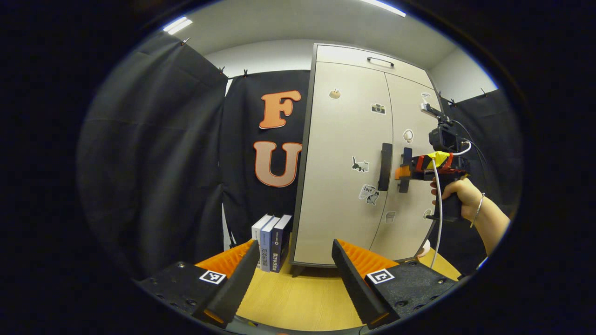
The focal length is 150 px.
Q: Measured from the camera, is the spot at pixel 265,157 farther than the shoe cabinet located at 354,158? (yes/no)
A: Yes.
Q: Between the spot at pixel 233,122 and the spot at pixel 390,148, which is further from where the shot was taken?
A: The spot at pixel 233,122.
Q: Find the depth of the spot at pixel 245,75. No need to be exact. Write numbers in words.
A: Forty-one inches.
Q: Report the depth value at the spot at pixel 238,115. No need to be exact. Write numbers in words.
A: Forty-one inches.
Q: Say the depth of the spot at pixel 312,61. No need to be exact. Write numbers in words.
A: Seventeen inches.
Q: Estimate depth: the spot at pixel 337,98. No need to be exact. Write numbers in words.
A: Sixteen inches.
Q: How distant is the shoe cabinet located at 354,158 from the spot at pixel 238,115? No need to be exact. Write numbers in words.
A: Thirty-nine inches.
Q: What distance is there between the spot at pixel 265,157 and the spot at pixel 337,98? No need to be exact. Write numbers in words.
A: Twenty-eight inches.
